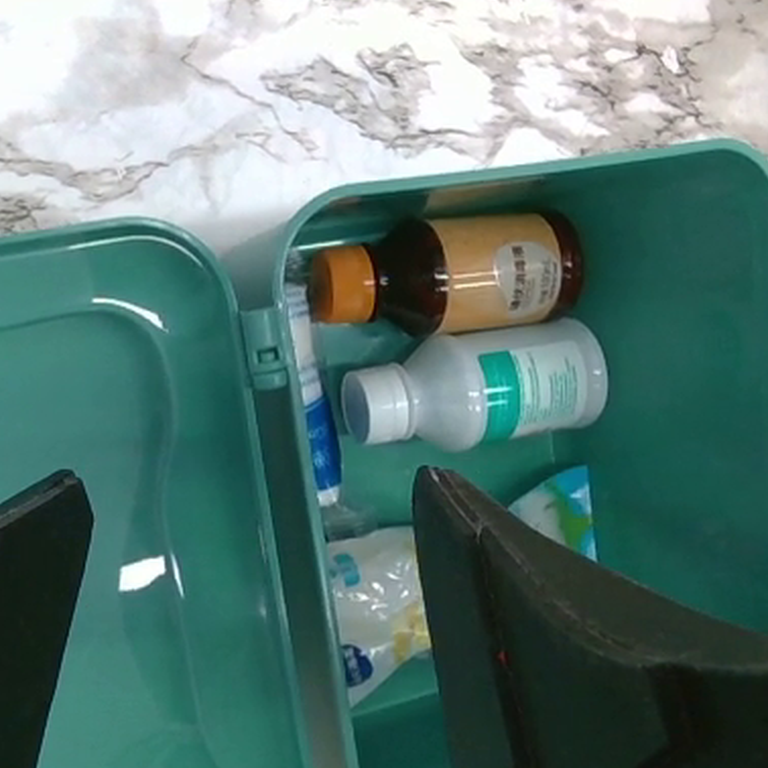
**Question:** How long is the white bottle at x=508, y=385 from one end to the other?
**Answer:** approx. 10.3 centimetres

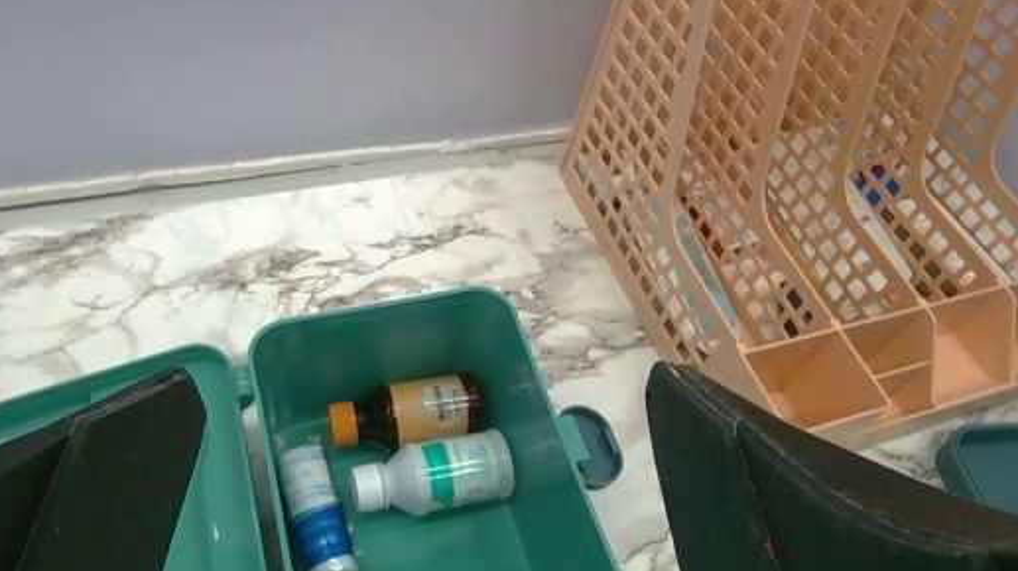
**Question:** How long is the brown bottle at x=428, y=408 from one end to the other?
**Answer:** approx. 9.9 centimetres

